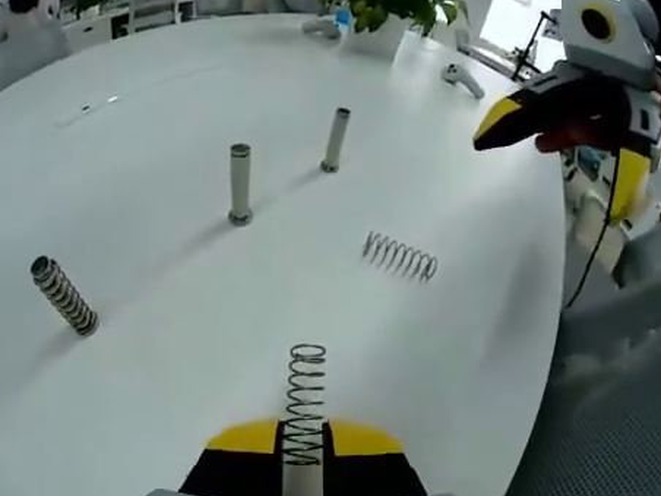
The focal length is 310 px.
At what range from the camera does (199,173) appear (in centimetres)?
23.7

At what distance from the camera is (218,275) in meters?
0.178

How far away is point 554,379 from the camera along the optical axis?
18.9cm

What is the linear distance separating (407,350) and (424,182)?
0.184 meters

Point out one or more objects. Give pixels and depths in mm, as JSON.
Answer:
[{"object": "spring", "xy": [306, 395], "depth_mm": 143}]

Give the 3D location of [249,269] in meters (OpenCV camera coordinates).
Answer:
(-0.050, 0.013, 0.186)

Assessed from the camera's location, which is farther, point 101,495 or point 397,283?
point 397,283

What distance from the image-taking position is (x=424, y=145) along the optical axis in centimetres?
35.5

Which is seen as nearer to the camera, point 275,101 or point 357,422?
point 357,422

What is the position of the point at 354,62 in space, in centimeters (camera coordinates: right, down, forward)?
(5.8, -40.1, 57.9)

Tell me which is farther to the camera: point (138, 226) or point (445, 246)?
point (445, 246)

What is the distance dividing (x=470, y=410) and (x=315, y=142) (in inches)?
10.60

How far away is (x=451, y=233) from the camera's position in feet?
0.830

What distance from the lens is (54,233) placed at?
6.61 inches

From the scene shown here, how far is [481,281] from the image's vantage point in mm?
225

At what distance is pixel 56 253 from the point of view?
0.158 metres

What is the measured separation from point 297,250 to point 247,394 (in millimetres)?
99

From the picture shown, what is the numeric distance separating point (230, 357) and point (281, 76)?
42.9cm
